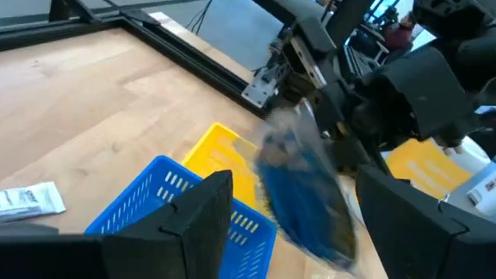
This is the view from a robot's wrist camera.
Q: Robot, how far are your fingertips from the small tube at <19, 202>?
A: about 265 mm
Q: Estimate the distance from the fingertips to the yellow tray at <212, 157>.
A: about 317 mm
